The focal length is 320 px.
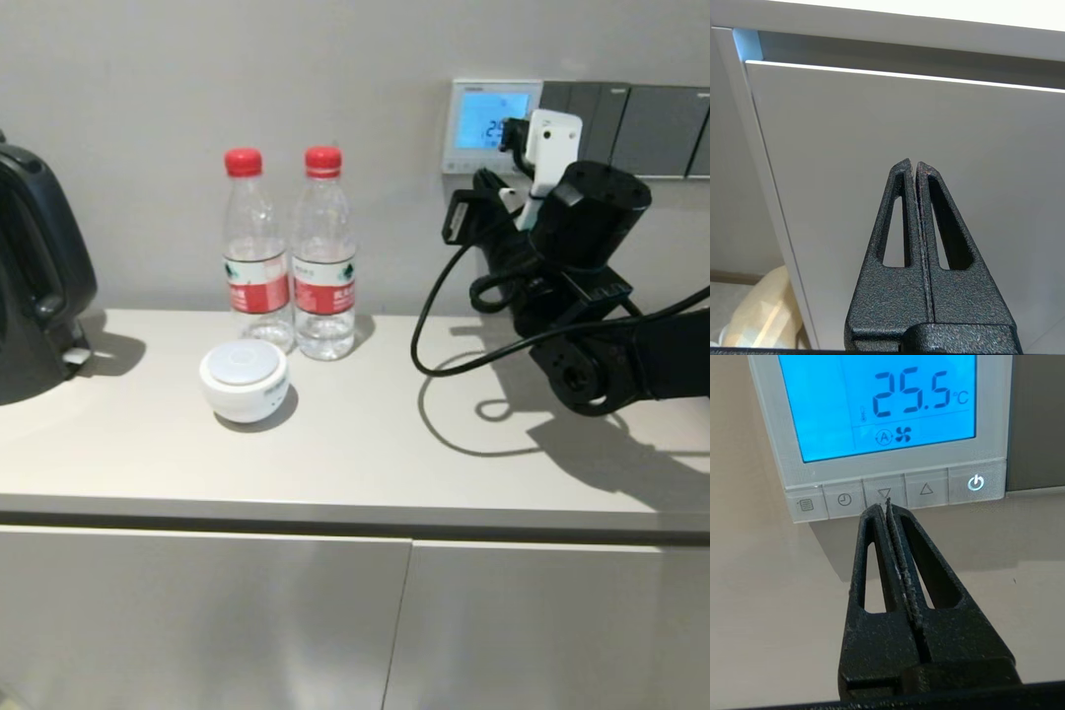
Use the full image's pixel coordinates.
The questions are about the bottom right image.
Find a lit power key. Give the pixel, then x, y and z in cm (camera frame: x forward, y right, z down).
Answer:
[976,483], at (12.2, 3.2, -1.8)

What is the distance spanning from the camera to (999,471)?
0.121m

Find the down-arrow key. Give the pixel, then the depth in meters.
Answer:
[883, 493], 0.122 meters

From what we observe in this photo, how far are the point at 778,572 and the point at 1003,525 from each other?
0.110 meters

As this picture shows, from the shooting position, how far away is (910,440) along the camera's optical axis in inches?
4.53

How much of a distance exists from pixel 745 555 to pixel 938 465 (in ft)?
0.334

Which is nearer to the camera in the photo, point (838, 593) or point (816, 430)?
point (816, 430)

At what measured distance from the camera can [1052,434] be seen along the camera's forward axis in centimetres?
11.8

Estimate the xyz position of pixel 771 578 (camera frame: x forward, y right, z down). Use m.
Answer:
(0.159, -0.061, 0.024)

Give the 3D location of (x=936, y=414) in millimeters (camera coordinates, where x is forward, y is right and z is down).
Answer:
(112, 16, -40)

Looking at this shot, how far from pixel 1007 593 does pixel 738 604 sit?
14.2 cm

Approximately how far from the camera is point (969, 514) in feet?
0.480

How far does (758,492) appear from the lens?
0.137m

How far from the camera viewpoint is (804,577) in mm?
160

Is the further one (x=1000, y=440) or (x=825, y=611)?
(x=825, y=611)

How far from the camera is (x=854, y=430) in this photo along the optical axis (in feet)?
0.369

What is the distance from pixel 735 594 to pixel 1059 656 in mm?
184

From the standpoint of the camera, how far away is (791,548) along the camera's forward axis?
0.151 metres
